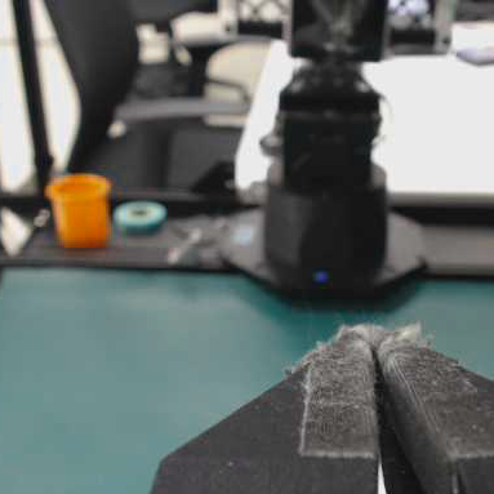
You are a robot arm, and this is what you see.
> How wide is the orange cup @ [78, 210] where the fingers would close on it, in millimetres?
That'd be about 55mm.
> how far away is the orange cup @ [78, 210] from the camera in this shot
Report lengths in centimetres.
I'd estimate 80.9cm.
